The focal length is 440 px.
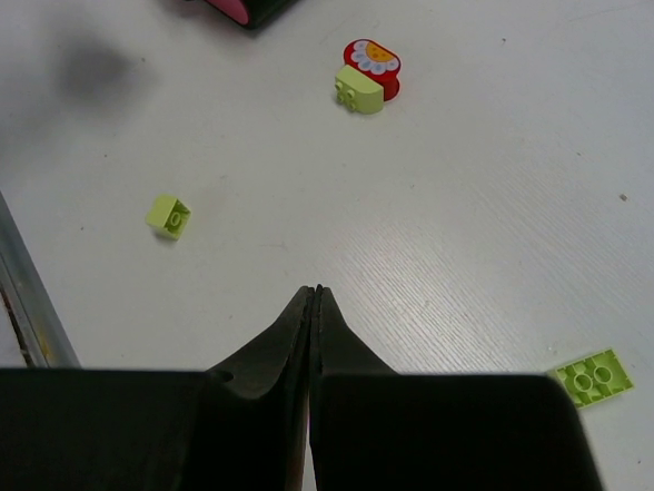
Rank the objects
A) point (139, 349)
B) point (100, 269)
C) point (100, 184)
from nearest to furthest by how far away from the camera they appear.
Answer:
point (139, 349) < point (100, 269) < point (100, 184)

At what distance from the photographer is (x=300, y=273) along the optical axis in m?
0.397

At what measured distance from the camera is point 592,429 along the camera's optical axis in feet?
1.057

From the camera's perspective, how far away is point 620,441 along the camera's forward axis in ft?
1.040

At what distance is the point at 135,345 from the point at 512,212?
362 mm

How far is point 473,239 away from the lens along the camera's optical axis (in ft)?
1.272

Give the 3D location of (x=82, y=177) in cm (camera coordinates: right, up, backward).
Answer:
(-26.1, 7.2, -46.6)

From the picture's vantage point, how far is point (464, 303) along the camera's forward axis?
36.9 cm

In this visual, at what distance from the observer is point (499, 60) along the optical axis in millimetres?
454

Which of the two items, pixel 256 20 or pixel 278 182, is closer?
pixel 278 182

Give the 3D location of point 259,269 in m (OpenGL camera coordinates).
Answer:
(-0.062, -0.023, -0.403)

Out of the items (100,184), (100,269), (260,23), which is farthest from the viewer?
(260,23)

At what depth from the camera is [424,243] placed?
0.392 m

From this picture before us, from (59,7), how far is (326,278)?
1.700 ft

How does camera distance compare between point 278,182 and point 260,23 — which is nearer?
point 278,182

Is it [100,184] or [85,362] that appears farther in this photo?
[100,184]

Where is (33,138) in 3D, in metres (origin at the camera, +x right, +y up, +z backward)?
(-0.332, 0.121, -0.495)

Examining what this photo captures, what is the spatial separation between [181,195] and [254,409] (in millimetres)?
428

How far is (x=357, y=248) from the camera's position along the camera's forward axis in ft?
1.307

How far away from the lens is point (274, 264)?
0.403m

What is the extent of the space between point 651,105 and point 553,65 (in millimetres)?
100

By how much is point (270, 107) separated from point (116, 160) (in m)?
0.175

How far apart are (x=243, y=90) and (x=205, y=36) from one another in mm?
101
